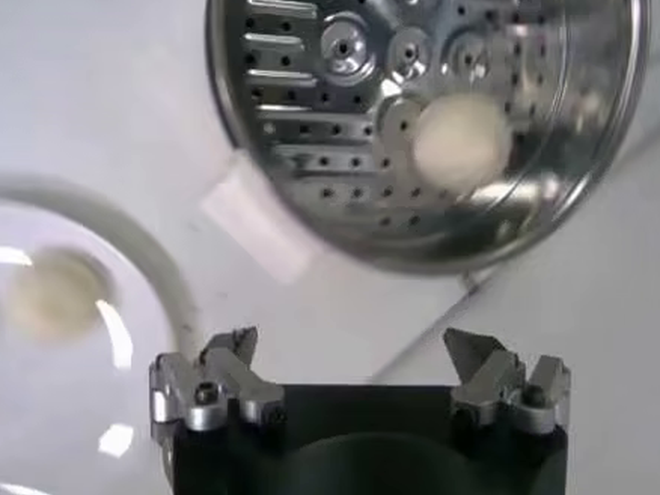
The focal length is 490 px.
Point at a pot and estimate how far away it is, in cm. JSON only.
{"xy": [296, 32], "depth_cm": 34.1}
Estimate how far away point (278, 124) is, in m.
0.350
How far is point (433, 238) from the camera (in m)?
0.374
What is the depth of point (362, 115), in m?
0.367
